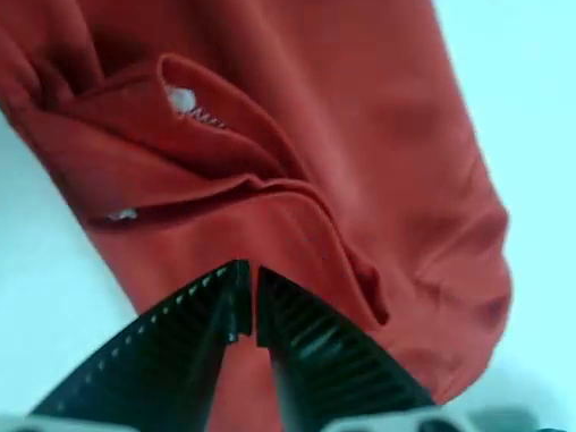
Of the spot at (363, 49) and the spot at (549, 184), nearest the camera position is the spot at (363, 49).
Of the spot at (406, 304) and the spot at (37, 240), nearest the camera position is the spot at (37, 240).
Of the spot at (421, 135) and the spot at (214, 65), nearest the camera position is the spot at (214, 65).
Relative to the camera, the spot at (447, 47) sits at a depth of 17cm.
As the crow flies, the spot at (214, 65) to the spot at (406, 304) is 11cm.
